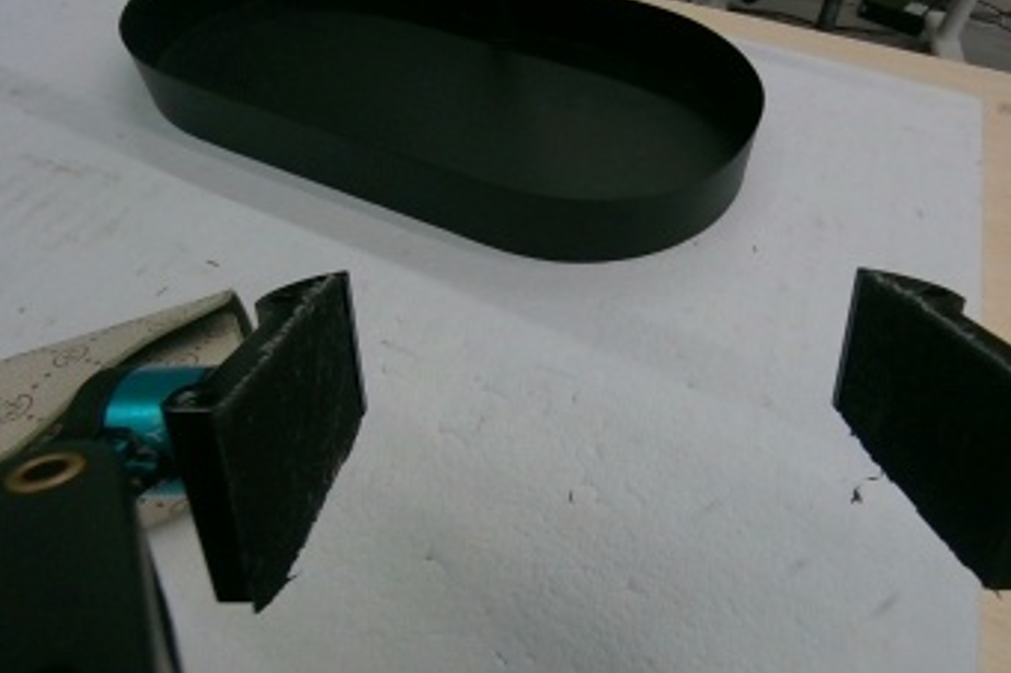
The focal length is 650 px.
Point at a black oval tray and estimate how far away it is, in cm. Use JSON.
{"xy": [538, 117], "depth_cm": 30.0}
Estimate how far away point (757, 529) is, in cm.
17.6
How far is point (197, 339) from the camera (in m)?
0.183
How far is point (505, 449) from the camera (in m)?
0.190
